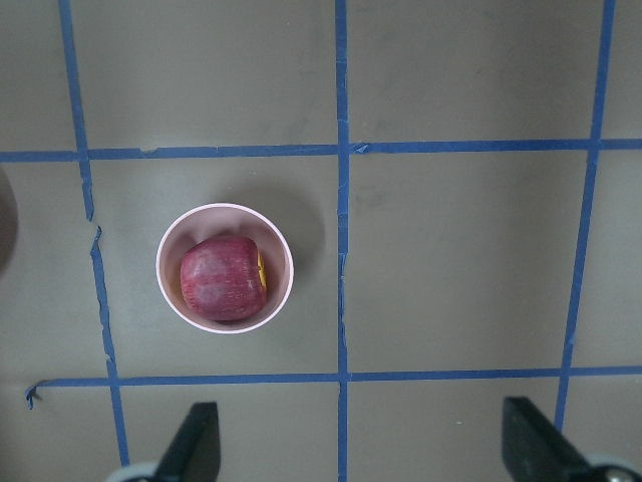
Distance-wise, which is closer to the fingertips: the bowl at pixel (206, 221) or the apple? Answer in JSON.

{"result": "apple"}

